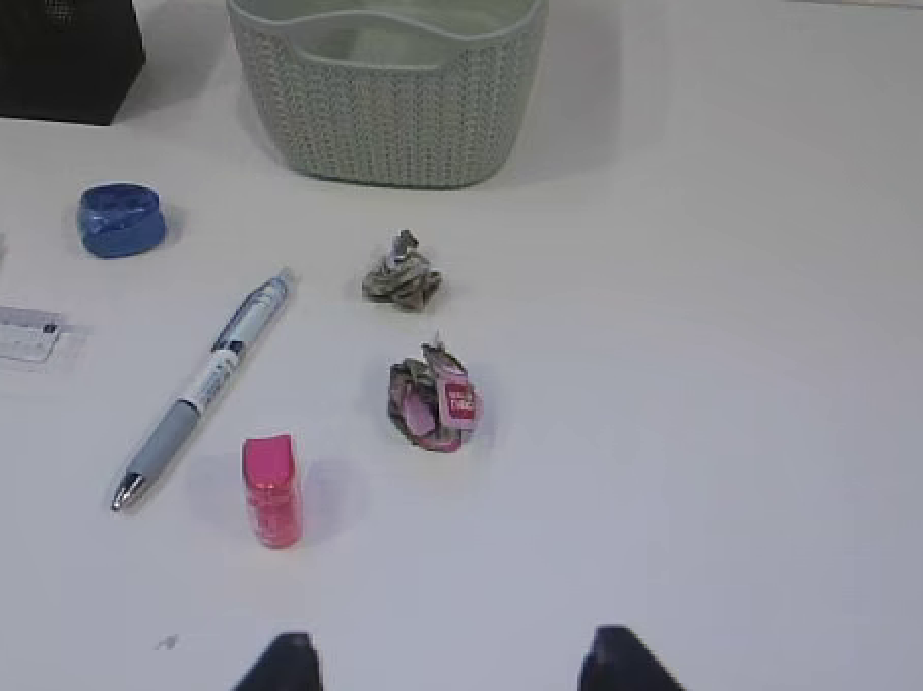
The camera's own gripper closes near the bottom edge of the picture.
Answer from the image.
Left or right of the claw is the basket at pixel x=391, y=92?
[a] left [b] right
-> [a] left
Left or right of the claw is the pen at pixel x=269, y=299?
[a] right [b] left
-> [b] left
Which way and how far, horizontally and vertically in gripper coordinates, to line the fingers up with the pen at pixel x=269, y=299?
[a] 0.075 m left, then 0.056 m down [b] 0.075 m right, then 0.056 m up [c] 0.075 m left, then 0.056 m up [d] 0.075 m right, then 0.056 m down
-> [a] 0.075 m left, then 0.056 m down
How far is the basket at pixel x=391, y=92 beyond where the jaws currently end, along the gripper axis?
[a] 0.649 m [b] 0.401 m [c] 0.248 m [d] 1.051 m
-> [b] 0.401 m
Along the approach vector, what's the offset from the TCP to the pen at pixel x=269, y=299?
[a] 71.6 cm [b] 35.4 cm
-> [b] 35.4 cm
